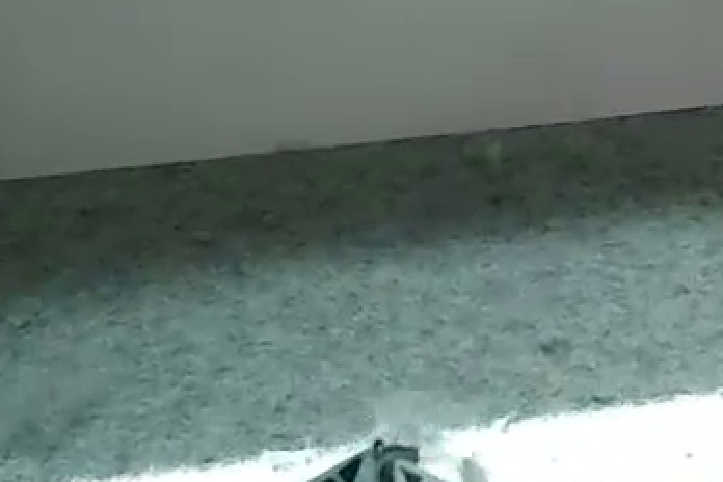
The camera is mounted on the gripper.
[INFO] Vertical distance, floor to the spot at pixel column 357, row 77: 0.032 meters
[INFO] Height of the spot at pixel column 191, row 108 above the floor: 0.024 meters
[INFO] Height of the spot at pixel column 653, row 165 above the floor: 0.000 meters
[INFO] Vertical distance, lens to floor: 0.203 meters
